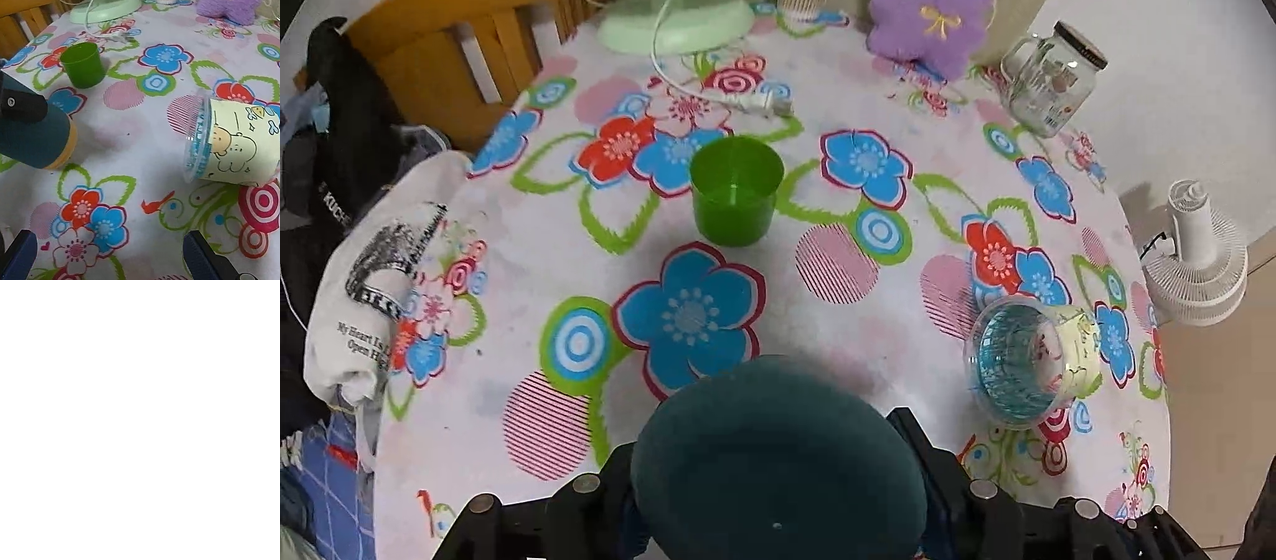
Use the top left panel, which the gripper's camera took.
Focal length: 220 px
* **more distant of pixel (135,267) / pixel (267,29):** pixel (267,29)
* **the yellow cartoon sleeve at (233,144) z-depth (centimeters):** 14
* **pixel (127,106) depth value (centimeters):** 25
